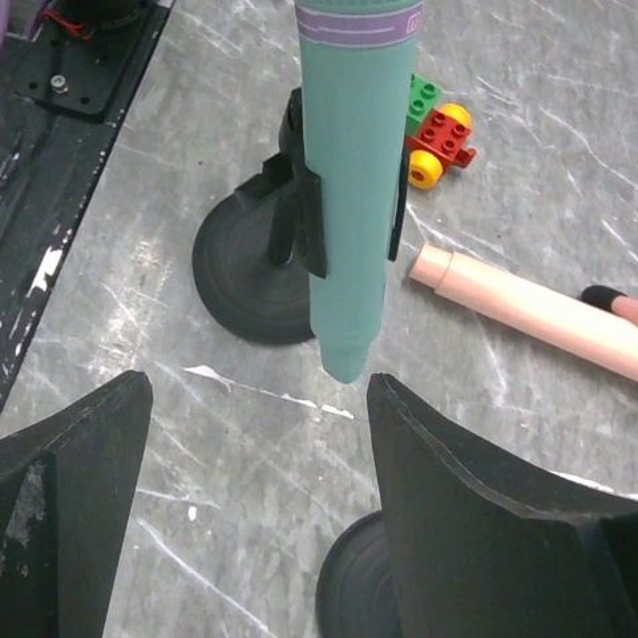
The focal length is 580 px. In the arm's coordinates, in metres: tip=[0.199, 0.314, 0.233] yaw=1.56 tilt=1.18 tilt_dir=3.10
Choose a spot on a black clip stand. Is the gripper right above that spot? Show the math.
Black clip stand: at (267, 315)
Going straight down, the gripper lands at: (243, 455)
Gap right in the image ≈ 0.014 m
Gap up in the image ≈ 0.088 m
Image right, in the arm's axes = (cos(yaw), sin(yaw)) = (cos(1.56), sin(1.56)) = (0.011, 1.000)
Image up, in the arm's axes = (-sin(yaw), cos(yaw)) = (-1.000, 0.011)
Move = gap right × image right + gap up × image up = 0.014 × (0.011, 1.000) + 0.088 × (-1.000, 0.011) = (-0.088, 0.015) m
Target = tip + move = (0.199, 0.314) + (-0.088, 0.015) = (0.111, 0.329) m
Distance to move = √((-0.088)² + 0.015²) = 0.089 m
Lined up (within 0.02 m)? 0.089 ≥ 0.02, so no
